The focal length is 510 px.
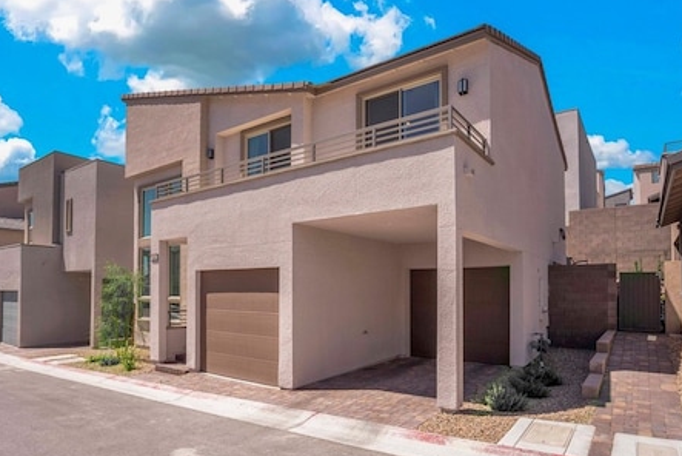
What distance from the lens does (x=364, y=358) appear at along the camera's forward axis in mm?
13275

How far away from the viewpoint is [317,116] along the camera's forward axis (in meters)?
13.9

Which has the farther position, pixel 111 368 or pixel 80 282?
pixel 80 282

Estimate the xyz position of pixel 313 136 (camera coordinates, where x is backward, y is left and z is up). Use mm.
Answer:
(-13865, 776, 2516)

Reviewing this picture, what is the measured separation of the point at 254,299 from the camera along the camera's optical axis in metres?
12.1

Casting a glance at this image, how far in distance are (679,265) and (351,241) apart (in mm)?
10573

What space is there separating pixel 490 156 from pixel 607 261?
1736 cm

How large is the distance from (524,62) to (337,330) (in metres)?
8.57

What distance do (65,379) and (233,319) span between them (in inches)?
199

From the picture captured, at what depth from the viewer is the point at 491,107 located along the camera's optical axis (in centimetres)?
1129

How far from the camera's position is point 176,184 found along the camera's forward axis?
16.7m

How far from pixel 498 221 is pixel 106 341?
14308 millimetres

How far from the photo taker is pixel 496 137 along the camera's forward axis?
453 inches

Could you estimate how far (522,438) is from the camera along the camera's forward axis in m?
7.73

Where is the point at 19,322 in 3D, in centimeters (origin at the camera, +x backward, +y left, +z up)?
(-2103, 1377, -404)

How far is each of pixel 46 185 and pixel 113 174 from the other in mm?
5069

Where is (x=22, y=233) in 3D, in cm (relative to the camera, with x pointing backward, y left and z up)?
(-2883, 1870, -31)

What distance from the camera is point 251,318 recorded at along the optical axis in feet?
39.9

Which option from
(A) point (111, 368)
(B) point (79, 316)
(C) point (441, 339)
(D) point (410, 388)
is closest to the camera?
(C) point (441, 339)

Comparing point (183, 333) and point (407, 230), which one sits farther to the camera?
point (183, 333)

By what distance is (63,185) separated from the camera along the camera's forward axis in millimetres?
22588

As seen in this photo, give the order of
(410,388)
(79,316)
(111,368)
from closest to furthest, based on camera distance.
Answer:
(410,388) < (111,368) < (79,316)

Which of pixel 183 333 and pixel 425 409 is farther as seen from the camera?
pixel 183 333
